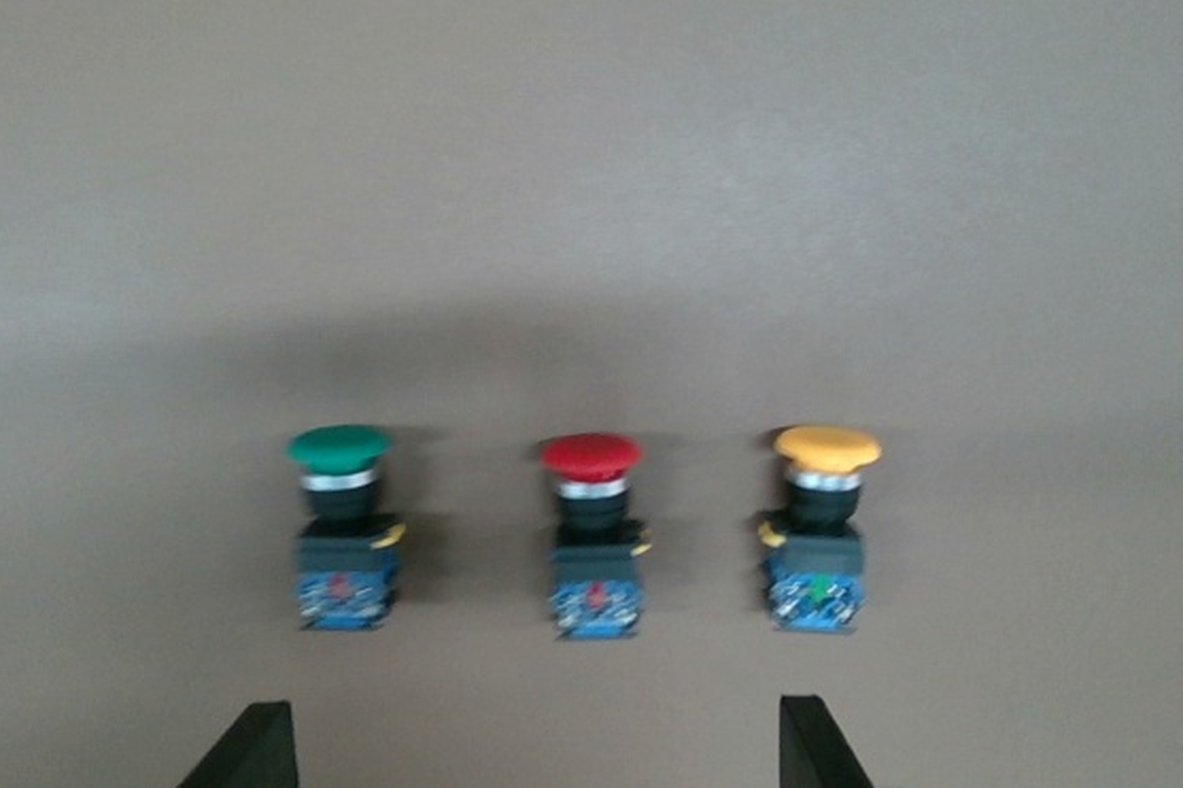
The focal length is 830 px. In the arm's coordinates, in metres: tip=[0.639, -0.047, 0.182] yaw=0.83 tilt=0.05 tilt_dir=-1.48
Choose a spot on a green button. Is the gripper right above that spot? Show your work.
Green button: pixel (338, 451)
Where the gripper would land: (573, 503)
Gap right in the image ≈ -0.090 m
Gap up in the image ≈ 0.022 m
Image right, in the arm's axes = (cos(yaw), sin(yaw)) = (cos(0.83), sin(0.83)) = (0.675, 0.738)
Image up, in the arm's axes = (-sin(yaw), cos(yaw)) = (-0.738, 0.675)
Move = gap right × image right + gap up × image up = -0.090 × (0.675, 0.738) + 0.022 × (-0.738, 0.675) = (-0.077, -0.052) m
New position = tip + move = (0.639, -0.047) + (-0.077, -0.052) = (0.562, -0.099) m
Length of the move = √((-0.077)² + (-0.052)²) = 0.093 m
Lined up (within 0.02 m)? 0.093 ≥ 0.02, so no
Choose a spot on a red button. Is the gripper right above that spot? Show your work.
Red button: pixel (583, 457)
Where the gripper would land: (573, 503)
Gap right in the image ≈ 0.004 m
Gap up in the image ≈ 0.018 m
Image right, in the arm's axes = (cos(yaw), sin(yaw)) = (cos(0.83), sin(0.83)) = (0.675, 0.738)
Image up, in the arm's axes = (-sin(yaw), cos(yaw)) = (-0.738, 0.675)
Move = gap right × image right + gap up × image up = 0.004 × (0.675, 0.738) + 0.018 × (-0.738, 0.675) = (-0.011, 0.015) m
New position = tip + move = (0.639, -0.047) + (-0.011, 0.015) = (0.628, -0.032) m
Length of the move = √((-0.011)² + 0.015²) = 0.019 m
Lined up (within 0.02 m)? 0.019 < 0.02, so yes
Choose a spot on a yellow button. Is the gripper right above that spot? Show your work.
Yellow button: pixel (820, 451)
Where the gripper would land: (573, 503)
Gap right in the image ≈ 0.096 m
Gap up in the image ≈ 0.020 m
Image right, in the arm's axes = (cos(yaw), sin(yaw)) = (cos(0.83), sin(0.83)) = (0.675, 0.738)
Image up, in the arm's axes = (-sin(yaw), cos(yaw)) = (-0.738, 0.675)
Move = gap right × image right + gap up × image up = 0.096 × (0.675, 0.738) + 0.020 × (-0.738, 0.675) = (0.050, 0.084) m
New position = tip + move = (0.639, -0.047) + (0.050, 0.084) = (0.689, 0.037) m
Length of the move = √(0.050² + 0.084²) = 0.098 m
Lined up (within 0.02 m)? 0.098 ≥ 0.02, so no
